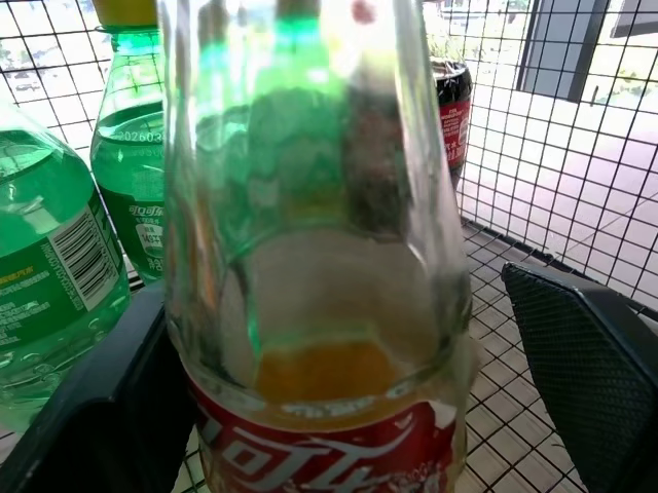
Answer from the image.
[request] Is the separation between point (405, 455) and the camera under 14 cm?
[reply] yes
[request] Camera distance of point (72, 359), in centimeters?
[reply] 13.9 cm
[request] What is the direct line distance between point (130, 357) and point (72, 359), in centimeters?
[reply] 10.1 cm
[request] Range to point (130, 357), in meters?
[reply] 0.060 m
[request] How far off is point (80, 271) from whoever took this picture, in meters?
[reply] 0.131 m
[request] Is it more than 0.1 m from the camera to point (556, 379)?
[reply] no
